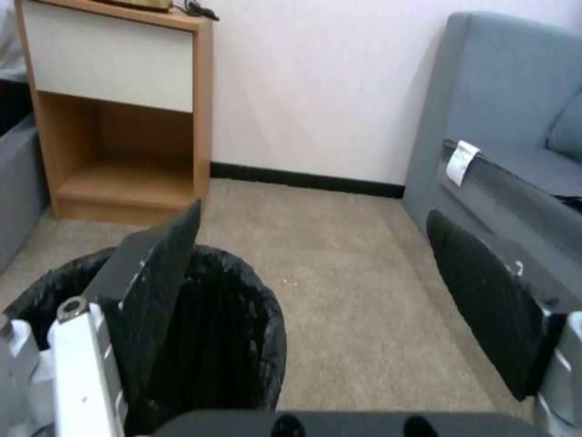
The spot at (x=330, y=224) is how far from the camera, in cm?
106.8 cm.
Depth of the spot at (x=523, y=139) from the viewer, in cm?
108.7 cm.
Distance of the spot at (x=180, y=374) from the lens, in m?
0.442 m.
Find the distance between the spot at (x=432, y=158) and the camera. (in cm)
112.5 cm.
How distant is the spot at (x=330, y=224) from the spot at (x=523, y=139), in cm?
74.8 cm.
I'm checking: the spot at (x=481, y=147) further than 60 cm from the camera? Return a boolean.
True
